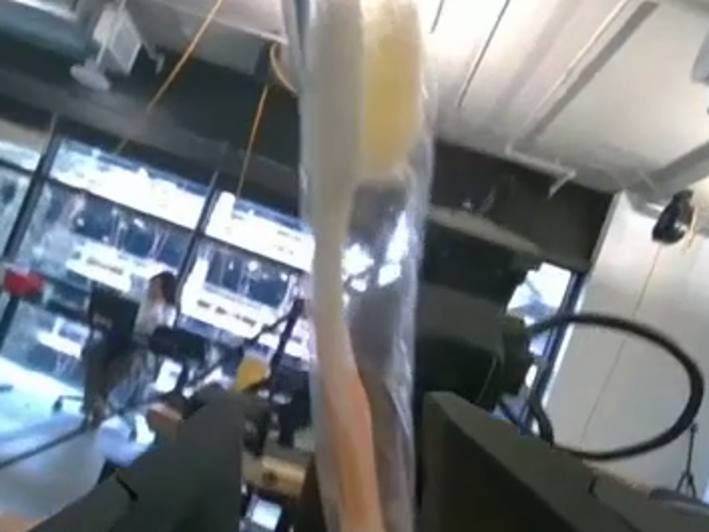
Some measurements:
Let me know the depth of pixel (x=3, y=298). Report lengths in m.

4.312 meters

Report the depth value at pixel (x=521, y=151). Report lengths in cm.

452.4 centimeters

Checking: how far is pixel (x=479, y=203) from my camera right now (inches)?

182.1 inches

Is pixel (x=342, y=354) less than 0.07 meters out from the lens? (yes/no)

No

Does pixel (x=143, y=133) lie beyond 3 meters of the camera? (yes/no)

Yes

